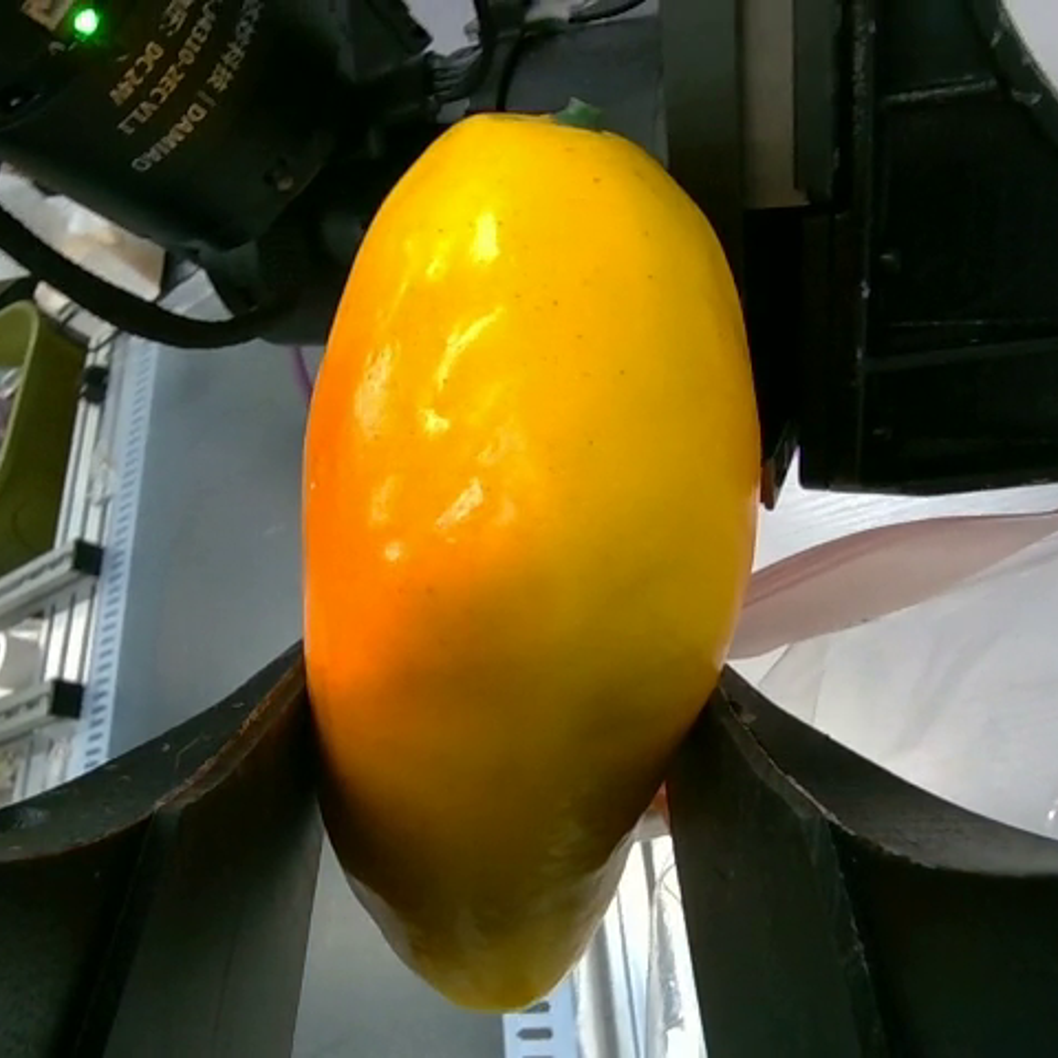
Question: How much is the width of the glossy orange-yellow fake fruit seen at (x=530, y=501)? (in centimeters) Roughly is fine. Reply in plain English.
Answer: 5 centimeters, roughly.

Question: Which lies at the greater depth: the green bin seen at (x=9, y=527) or the glossy orange-yellow fake fruit seen at (x=530, y=501)? Reply in plain English.
Answer: The green bin.

